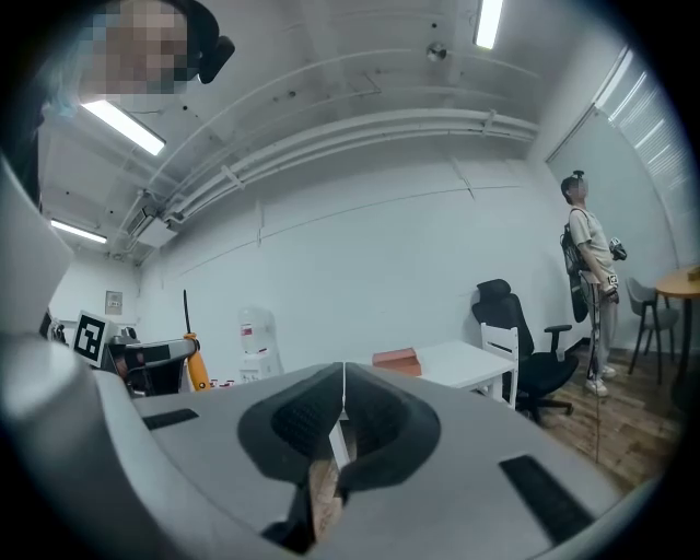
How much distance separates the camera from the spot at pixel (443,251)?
It's 4.6 feet away.
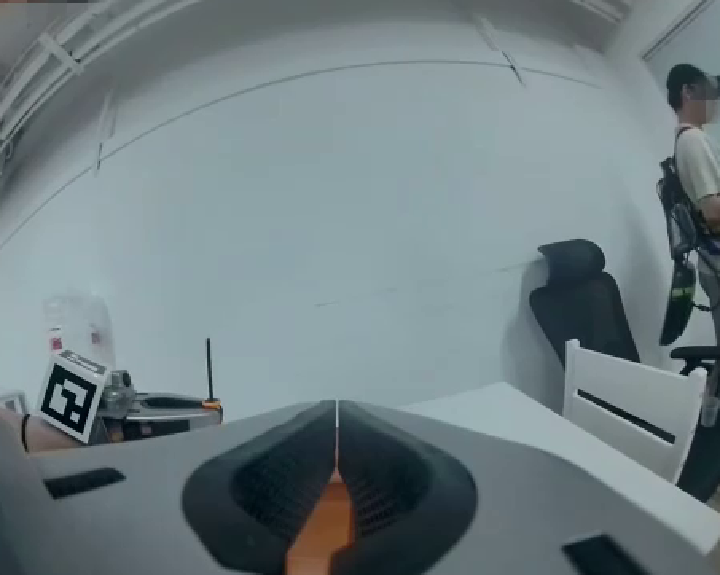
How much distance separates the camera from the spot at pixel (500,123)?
It's 3.0 feet away.
